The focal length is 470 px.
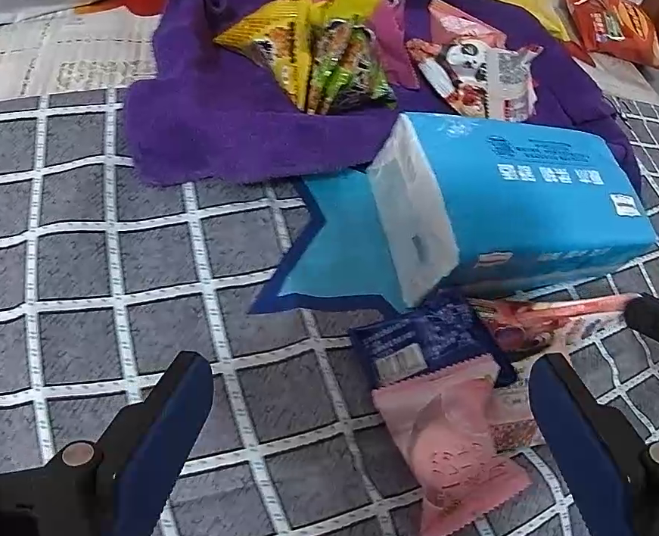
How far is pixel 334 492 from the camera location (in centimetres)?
17.6

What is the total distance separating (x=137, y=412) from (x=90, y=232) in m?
0.148

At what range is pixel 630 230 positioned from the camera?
224 mm

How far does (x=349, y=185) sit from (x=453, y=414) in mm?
138

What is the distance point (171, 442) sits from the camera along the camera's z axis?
0.288 ft

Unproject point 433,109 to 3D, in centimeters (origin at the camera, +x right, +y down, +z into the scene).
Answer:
(7.1, -11.0, 30.5)

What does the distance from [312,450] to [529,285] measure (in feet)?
0.485

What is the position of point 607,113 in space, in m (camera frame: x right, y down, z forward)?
(0.229, -0.126, 0.319)

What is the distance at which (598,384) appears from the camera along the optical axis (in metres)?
0.233

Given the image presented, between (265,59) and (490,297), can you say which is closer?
(490,297)

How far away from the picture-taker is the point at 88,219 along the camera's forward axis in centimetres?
20.6

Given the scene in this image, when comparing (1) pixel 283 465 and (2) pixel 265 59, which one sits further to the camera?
(2) pixel 265 59

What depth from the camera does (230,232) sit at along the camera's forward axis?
22.5 cm

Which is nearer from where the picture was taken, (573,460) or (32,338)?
(573,460)

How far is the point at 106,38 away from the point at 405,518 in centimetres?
34.5

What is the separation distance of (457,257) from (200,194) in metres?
0.132

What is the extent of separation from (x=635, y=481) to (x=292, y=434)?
0.146 meters

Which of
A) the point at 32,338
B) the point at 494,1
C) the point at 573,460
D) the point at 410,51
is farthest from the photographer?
the point at 494,1

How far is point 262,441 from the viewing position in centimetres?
18.2

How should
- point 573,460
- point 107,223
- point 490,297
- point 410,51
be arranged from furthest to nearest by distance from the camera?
point 410,51
point 490,297
point 107,223
point 573,460

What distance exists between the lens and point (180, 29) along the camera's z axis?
0.243 meters

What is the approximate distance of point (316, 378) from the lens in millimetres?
201

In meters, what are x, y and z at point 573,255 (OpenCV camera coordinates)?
(0.125, -0.005, 0.215)
